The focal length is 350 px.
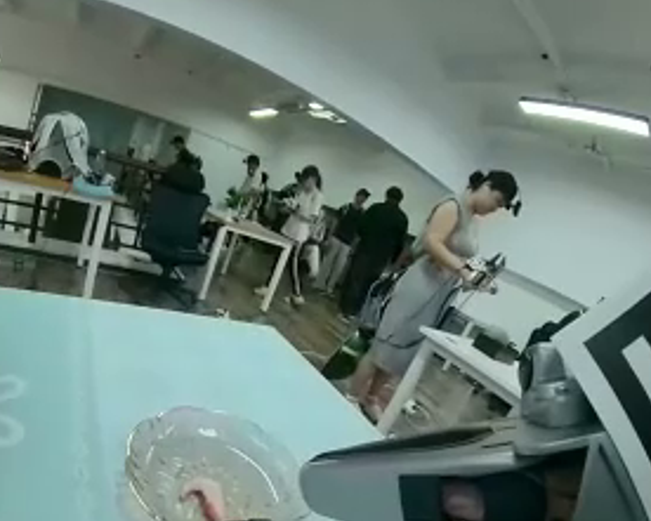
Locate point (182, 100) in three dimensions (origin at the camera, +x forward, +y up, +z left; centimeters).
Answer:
(562.0, 275.6, 220.3)

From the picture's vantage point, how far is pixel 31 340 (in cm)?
31.3

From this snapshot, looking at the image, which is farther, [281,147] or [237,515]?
[281,147]

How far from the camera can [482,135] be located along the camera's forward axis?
16.480 ft

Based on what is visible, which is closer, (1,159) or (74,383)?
(74,383)

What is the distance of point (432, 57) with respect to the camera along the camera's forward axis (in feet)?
13.96

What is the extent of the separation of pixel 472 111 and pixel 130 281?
465.4 centimetres

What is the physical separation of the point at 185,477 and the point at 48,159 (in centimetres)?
219.1

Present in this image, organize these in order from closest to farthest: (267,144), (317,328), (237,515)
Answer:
(237,515) → (317,328) → (267,144)

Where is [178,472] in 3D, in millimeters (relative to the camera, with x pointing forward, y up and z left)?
(238, -171, 116)

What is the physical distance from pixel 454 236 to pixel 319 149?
168.92 inches

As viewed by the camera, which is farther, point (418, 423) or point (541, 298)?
point (541, 298)

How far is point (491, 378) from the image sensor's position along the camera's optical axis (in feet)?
4.45

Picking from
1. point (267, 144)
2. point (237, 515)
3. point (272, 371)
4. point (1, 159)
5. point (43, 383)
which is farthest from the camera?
point (267, 144)

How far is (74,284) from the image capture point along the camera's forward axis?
6.784 feet

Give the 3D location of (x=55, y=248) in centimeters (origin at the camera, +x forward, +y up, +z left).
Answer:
(238.8, 20.6, 211.8)

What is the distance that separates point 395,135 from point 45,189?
138.99 inches

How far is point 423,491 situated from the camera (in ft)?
0.37

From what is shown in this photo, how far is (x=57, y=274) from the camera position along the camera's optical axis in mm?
2075

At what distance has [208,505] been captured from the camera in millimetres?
221

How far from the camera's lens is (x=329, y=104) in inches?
141.81

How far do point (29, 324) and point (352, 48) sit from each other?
13.062ft

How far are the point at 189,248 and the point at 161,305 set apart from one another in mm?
529
